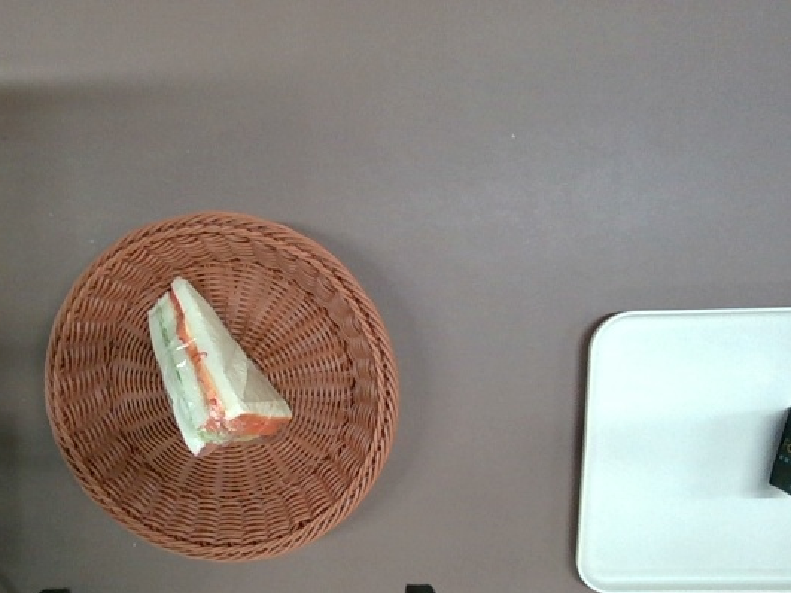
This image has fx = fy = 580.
From the camera's viewpoint, the farther of the round reddish-brown basket at 219,513 and the sandwich at 210,374 is the round reddish-brown basket.
From the image, the width of the round reddish-brown basket at 219,513 is estimated at 29.0 centimeters.
